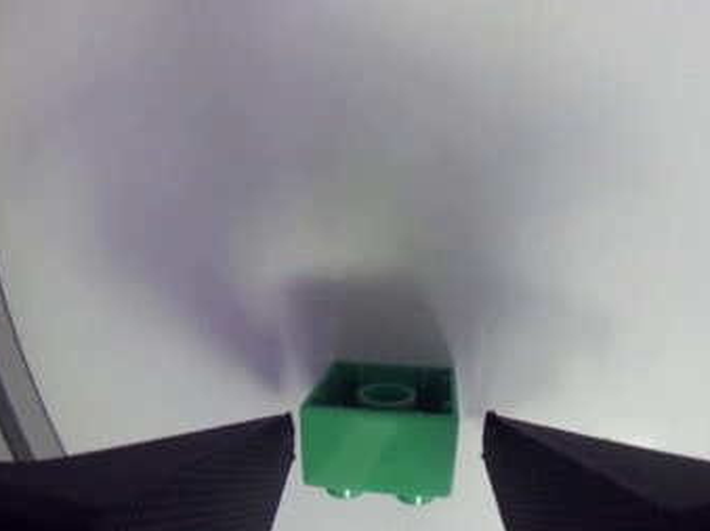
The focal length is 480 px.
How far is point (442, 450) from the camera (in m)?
0.090
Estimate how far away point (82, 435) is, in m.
0.137
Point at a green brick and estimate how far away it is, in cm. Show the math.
Position in the image: (379, 427)
Endpoints: (298, 430), (456, 435)
Size in pixels = √((456 − 298)² + (435 − 430)²) = 158 px
Actual size ≈ 3.1 cm
Distance from the camera = focal length × actual size / size in pixels = 480 × 3.1 / 158 = 9.4 cm
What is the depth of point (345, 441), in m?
0.092
